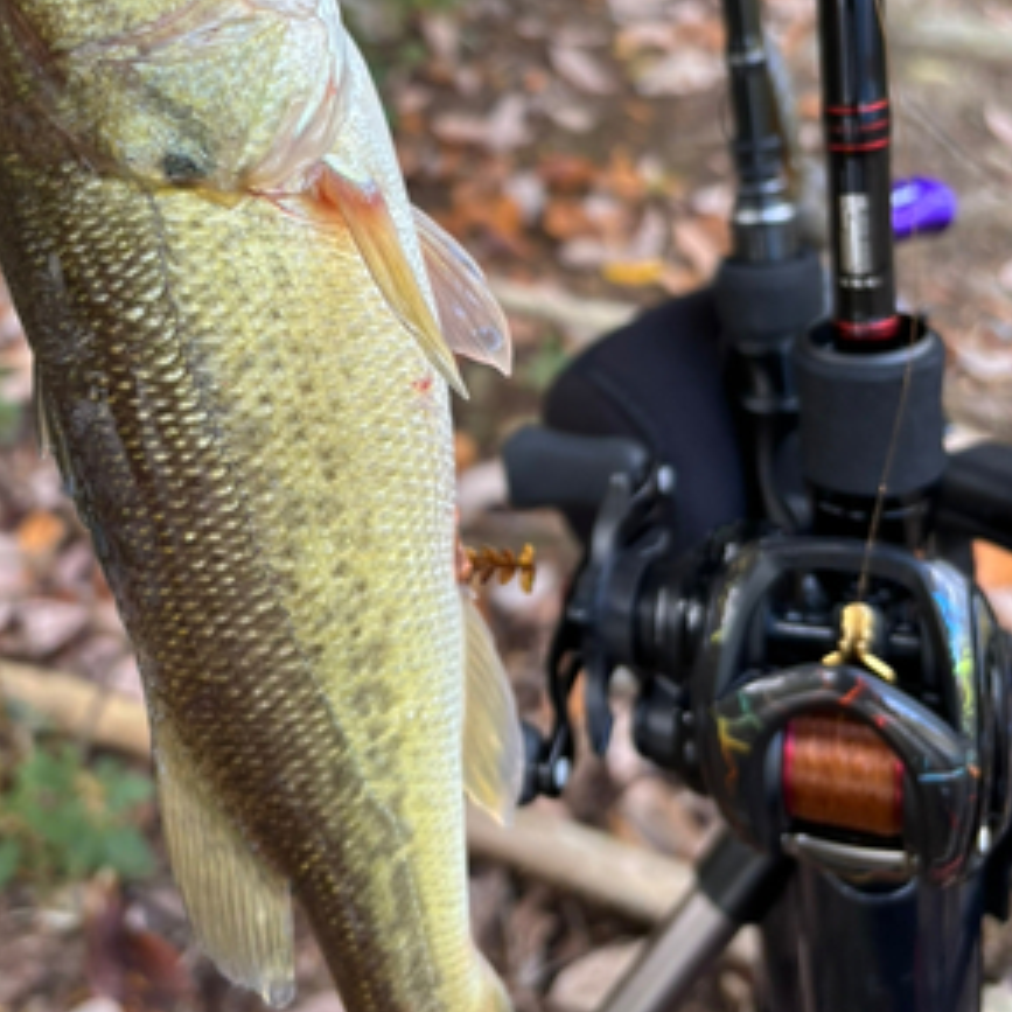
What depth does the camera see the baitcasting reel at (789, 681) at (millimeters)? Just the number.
312
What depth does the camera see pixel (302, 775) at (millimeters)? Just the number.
310
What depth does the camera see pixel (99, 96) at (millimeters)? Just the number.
295
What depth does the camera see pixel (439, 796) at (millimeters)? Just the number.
319
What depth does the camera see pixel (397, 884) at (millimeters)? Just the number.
318
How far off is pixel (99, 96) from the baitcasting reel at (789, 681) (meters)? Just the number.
0.157
